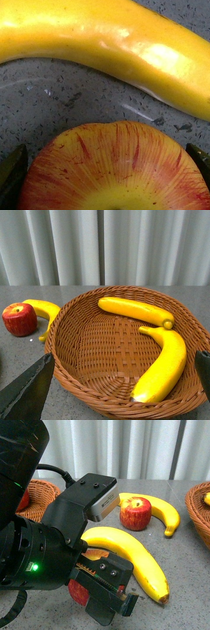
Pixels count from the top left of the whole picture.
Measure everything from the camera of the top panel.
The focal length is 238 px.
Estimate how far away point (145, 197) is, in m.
0.069
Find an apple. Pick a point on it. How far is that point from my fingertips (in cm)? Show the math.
Where the fingertips would meet: pixel (101, 148), depth ~ 10.2 cm
Apple: pixel (116, 185), depth ~ 6.9 cm
Forward = object depth - fingertip depth = 6.9 - 10.2 = -3.3 cm
Right of the fingertips ~ 0.2 cm
Down from the fingertips ~ 0.4 cm
Distance = sqrt(forward**2 + right**2 + down**2) = sqrt((-3.3)**2 + 0.2**2 + 0.4**2) = 3.3 cm
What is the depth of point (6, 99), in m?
0.136
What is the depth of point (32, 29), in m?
0.111
